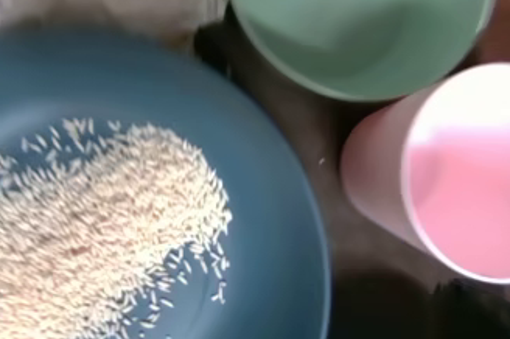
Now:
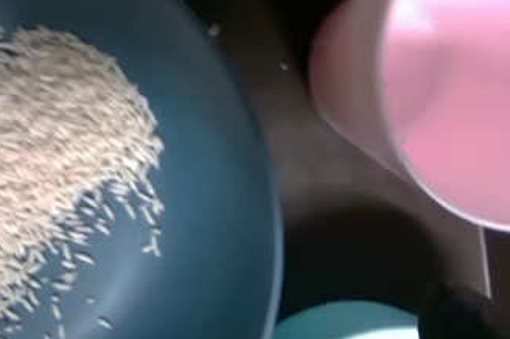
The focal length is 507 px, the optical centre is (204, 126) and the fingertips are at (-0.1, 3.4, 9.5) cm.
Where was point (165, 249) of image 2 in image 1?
[229, 298]
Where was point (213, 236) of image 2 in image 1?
[271, 288]
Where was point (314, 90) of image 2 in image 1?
[345, 180]
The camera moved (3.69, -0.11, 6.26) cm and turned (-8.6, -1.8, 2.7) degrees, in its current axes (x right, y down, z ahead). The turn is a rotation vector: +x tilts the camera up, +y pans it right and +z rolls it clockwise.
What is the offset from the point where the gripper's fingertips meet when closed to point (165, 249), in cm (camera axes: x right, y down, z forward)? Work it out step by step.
Same point in image 1: (229, 298)
Lens distortion: small
Without the rotation = (229, 298) rotated by (8.6, 1.8, -2.7) degrees = (250, 215)
Shift in x = 250 - 165 = 85 px
Pixels from centre = 250 - 204 = 46 px
Depth = (focal length × move right - pixels from centre × move ahead) / shift = (507 × 3.69 - 46 × 6.26) / 85 = (1870.83 - 287.96) / 85 = 1582.87 / 85 = 18.6 cm
Right of the camera = (x - centre x) × depth / focal length = (165 - 204) × 18.6 / 507 = -1.4 cm
Down from the camera = (y - centre y) × depth / focal length = (249 - 126) × 18.6 / 507 = 4.5 cm
From the fingertips = (right, down, depth) - fingertips = (-1.4, 4.5, 18.6) - (-0.1, 3.4, 9.5) = (-1.3, 1.1, 9.1) cm
Would closing now pinch that exact spot? no
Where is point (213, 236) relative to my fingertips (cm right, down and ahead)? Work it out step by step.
Same point in image 1: (271, 288)
Lens distortion: small
Without the rotation = (271, 288) rotated by (8.6, 1.8, -2.7) degrees = (290, 204)
Shift in x = 290 - 213 = 77 px
Pixels from centre = 290 - 204 = 86 px
Depth = (focal length × move right - pixels from centre × move ahead) / shift = (507 × 3.69 - 86 × 6.26) / 77 = (1870.83 - 538.36) / 77 = 1332.47 / 77 = 17.3 cm
Right of the camera = (x - centre x) × depth / focal length = (213 - 204) × 17.3 / 507 = 0.3 cm
Down from the camera = (y - centre y) × depth / focal length = (236 - 126) × 17.3 / 507 = 3.8 cm
From the fingertips = (right, down, depth) - fingertips = (0.3, 3.8, 17.3) - (-0.1, 3.4, 9.5) = (0.4, 0.4, 7.8) cm
Would closing now pinch that exact spot? no
